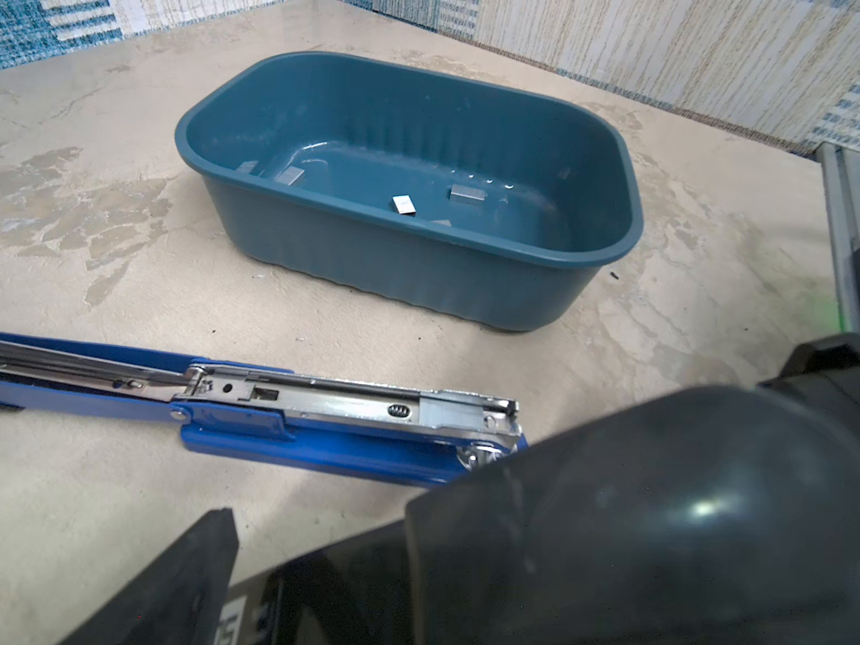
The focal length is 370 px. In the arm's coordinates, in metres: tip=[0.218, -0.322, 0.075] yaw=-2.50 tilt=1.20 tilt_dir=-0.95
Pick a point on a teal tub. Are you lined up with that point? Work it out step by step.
Teal tub: at (376, 269)
Where the gripper would land, going straight down: (386, 580)
Offset right in the picture ≈ -0.007 m
Offset up in the picture ≈ 0.125 m
Picture right, in the arm's axes = (cos(yaw), sin(yaw)) = (cos(-2.50), sin(-2.50)) = (-0.801, -0.598)
Picture up, in the arm's axes = (-sin(yaw), cos(yaw)) = (0.598, -0.801)
Move = offset right × picture right + offset up × picture up = -0.007 × (-0.801, -0.598) + 0.125 × (0.598, -0.801) = (0.080, -0.096) m
New position = tip + move = (0.218, -0.322) + (0.080, -0.096) = (0.298, -0.418) m
Distance to move = √(0.080² + (-0.096)²) = 0.125 m
Lined up (within 0.02 m)? 0.125 ≥ 0.02, so no
